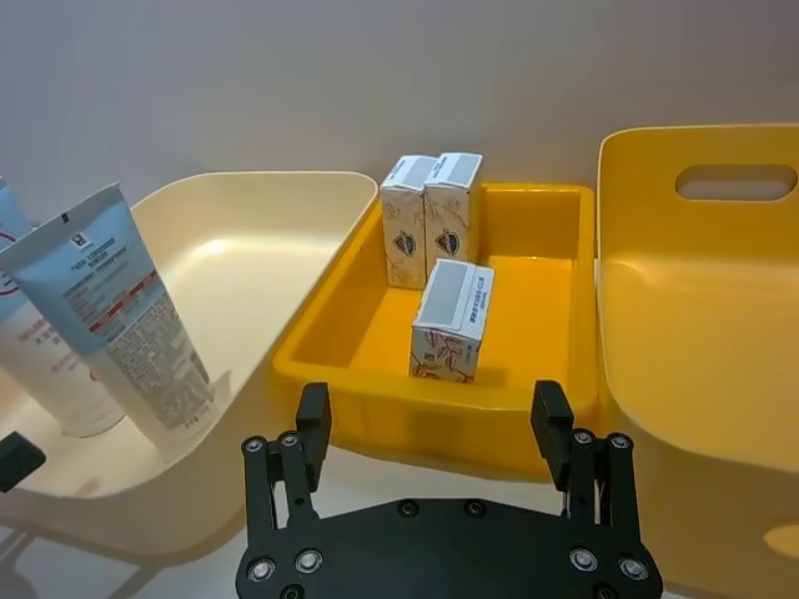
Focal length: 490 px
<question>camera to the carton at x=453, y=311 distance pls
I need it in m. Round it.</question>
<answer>0.25m</answer>
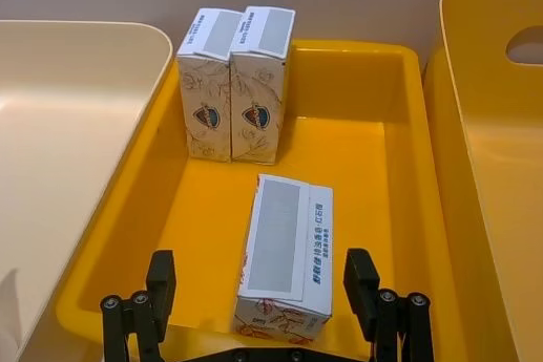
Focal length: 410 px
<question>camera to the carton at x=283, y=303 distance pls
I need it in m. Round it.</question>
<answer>0.15m</answer>
